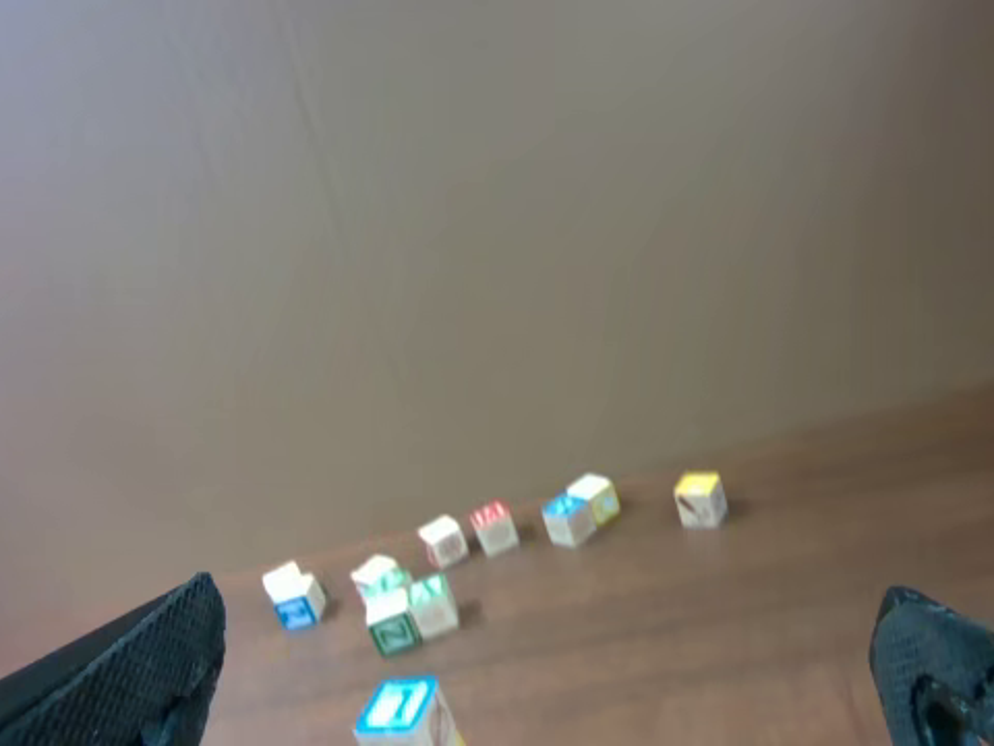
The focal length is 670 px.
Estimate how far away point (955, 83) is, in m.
0.539
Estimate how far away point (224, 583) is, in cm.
69.5
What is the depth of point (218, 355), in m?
0.647
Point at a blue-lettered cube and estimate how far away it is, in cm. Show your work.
Pixel: (404, 718)
Endpoints: (363, 711), (450, 711)
Size in the image = 450 - 363 = 87 px
True size: about 3.8 cm
Distance from the camera = focal length * true size / size in the image = 670 * 3.8 / 87 = 29.3 cm
